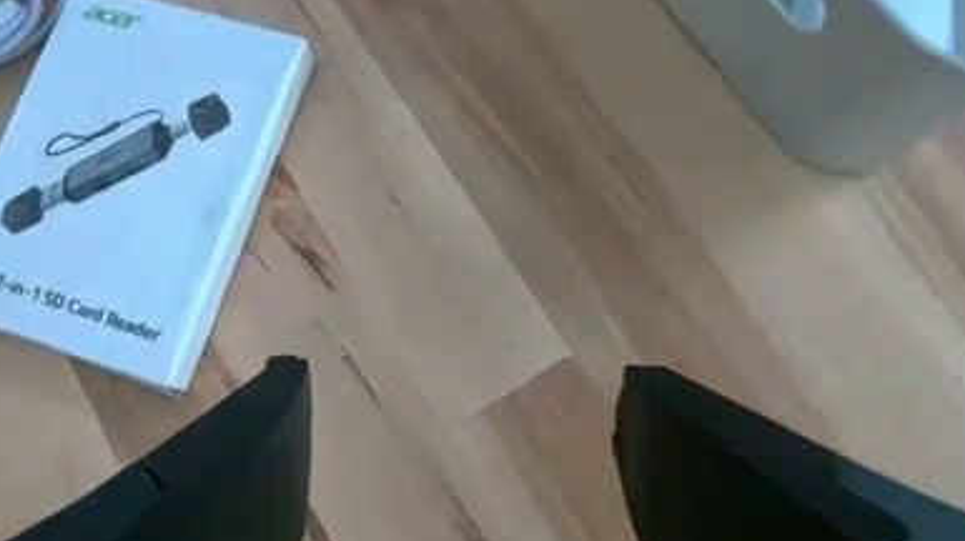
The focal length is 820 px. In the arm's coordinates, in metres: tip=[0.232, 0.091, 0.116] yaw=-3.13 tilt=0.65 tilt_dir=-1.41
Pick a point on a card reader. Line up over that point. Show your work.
Card reader: at (119, 171)
Spot straight below the gripper: (481, 441)
Error right in the image: about -0.109 m
Error up in the image: about 0.080 m
Image right, in the arm's axes = (cos(yaw), sin(yaw)) = (cos(-3.13), sin(-3.13)) = (-1.000, -0.012)
Image up, in the arm's axes = (-sin(yaw), cos(yaw)) = (0.012, -1.000)
Move = error right * image right + error up * image up = -0.109 * (-1.000, -0.012) + 0.080 * (0.012, -1.000) = (0.110, -0.079) m
Target = tip + move = (0.232, 0.091) + (0.110, -0.079) = (0.342, 0.012) m
Length of the move = sqrt(0.110^2 + (-0.079)^2) = 0.135 m
Lined up already (within 0.02 m)? 0.135 >= 0.02, so no
